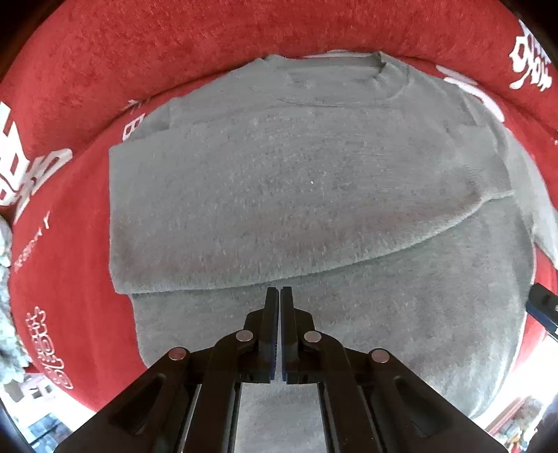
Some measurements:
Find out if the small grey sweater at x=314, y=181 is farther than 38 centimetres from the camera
No.

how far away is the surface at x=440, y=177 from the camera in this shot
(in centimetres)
15.0 centimetres.

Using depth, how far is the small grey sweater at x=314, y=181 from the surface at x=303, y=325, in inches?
4.1 inches.

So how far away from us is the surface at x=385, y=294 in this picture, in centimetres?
13.1 centimetres.

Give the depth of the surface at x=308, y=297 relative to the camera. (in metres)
0.135 metres.

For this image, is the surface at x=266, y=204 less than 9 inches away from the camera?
Yes.

